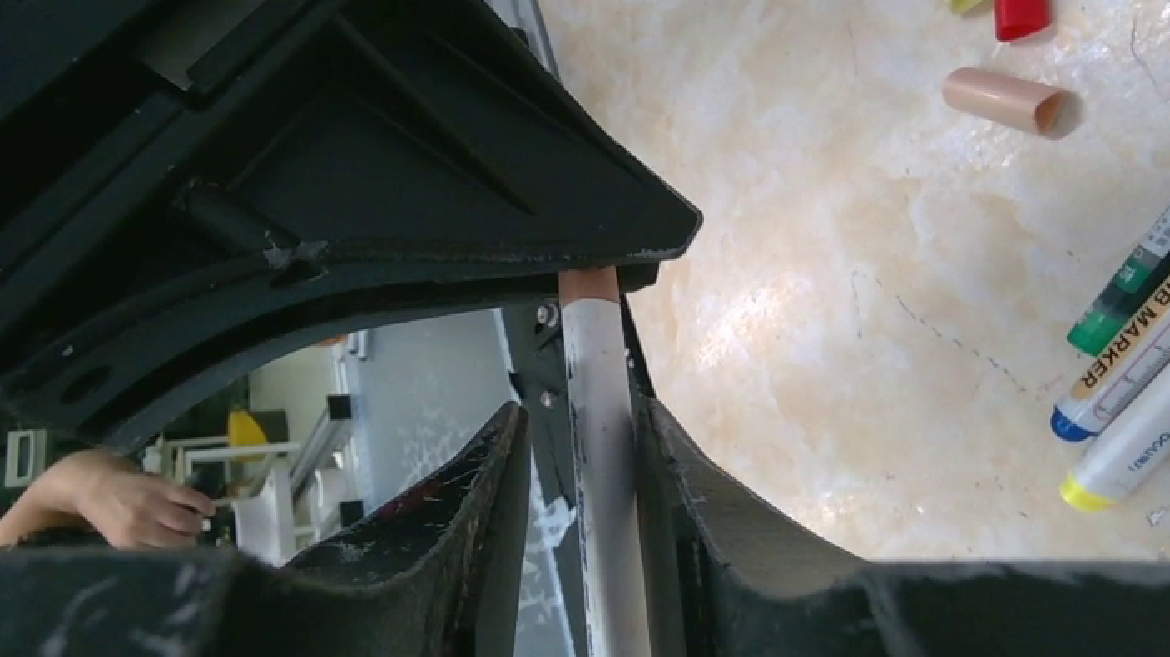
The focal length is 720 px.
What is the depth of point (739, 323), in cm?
29.8
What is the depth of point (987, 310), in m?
0.210
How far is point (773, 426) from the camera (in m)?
0.283
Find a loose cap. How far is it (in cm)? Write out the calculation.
Position in the image: (1002, 98)
Opposite edges: (943, 80), (1056, 114)
Size in the image = √((1056 − 943)² + (114 − 80)²) = 118 px
Real size ≈ 3.1 cm
Depth = focal length × real size / size in the image = 720 × 3.1 / 118 = 18.9 cm
